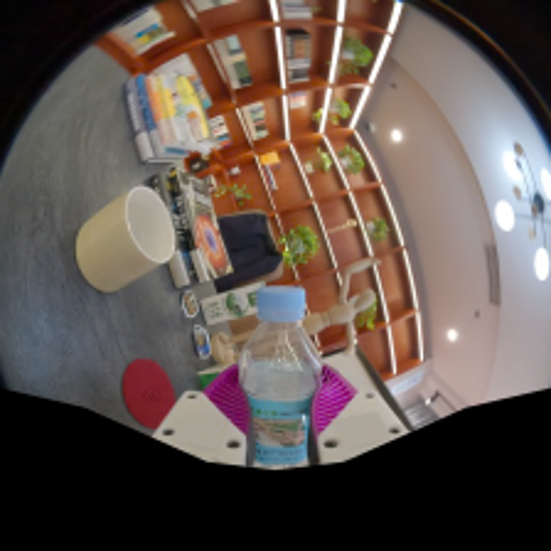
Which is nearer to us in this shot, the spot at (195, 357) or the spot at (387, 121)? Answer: The spot at (195, 357).
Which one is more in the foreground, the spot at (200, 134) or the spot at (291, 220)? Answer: The spot at (200, 134).
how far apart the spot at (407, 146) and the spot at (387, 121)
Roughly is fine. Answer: 0.4 metres.
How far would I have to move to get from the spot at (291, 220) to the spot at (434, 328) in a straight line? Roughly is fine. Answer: 2.2 metres.
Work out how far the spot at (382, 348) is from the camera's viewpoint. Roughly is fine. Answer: 2.4 metres.
